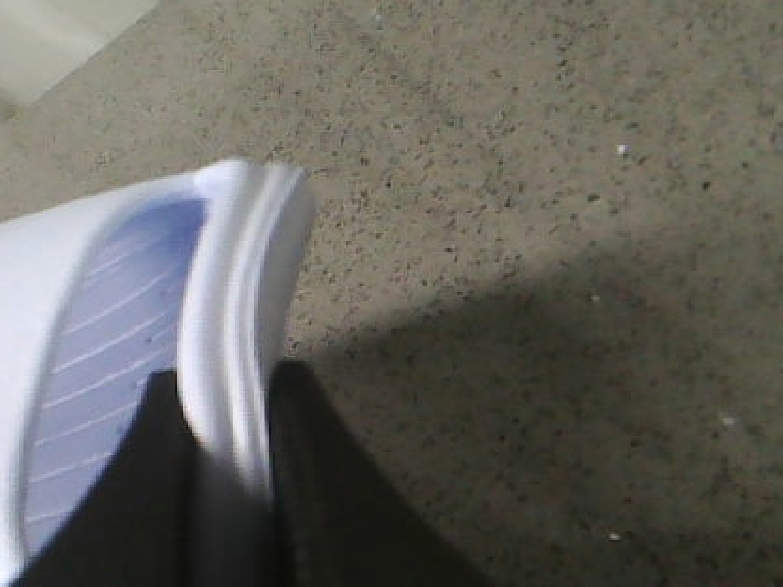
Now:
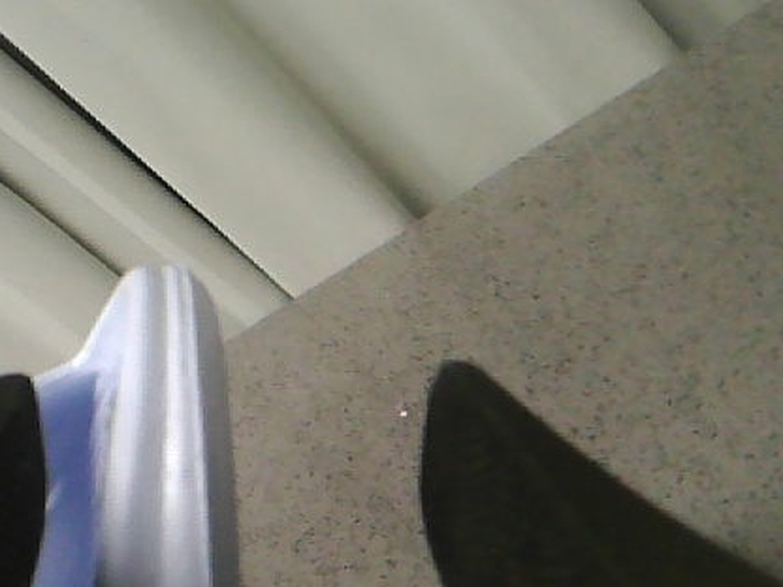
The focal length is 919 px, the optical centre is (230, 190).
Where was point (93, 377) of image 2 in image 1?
moved
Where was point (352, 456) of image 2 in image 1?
[323, 68]
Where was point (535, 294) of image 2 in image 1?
out of view
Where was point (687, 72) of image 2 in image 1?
out of view
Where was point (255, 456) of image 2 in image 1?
[220, 86]
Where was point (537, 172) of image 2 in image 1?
out of view
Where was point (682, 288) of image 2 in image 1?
out of view
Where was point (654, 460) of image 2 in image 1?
[657, 12]
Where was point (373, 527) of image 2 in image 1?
[346, 131]
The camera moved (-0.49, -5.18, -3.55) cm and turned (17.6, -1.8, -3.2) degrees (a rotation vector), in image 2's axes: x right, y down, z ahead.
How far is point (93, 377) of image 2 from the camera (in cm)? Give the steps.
Same point in image 1: it moved, so can't triangulate
Depth ≈ 12.9 cm
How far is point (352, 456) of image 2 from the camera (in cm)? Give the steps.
Same point in image 1: (323, 68)
Lens distortion: small
With the camera's turn undone = (323, 68) rotated by (-17.6, 1.8, 3.2) degrees = (352, 359)
Parallax in y = 359 - 456 = -97 px
Pixels from centre = 359 - 190 = 169 px
Depth = (focal length · move down - pixels from centre · move ahead) / parallax = (919 · (-5.18) - 169 · (-3.55)) / (-97) = (-4760.42 - (-599.95)) / (-97) = -4160.47 / (-97) = 42.9 cm
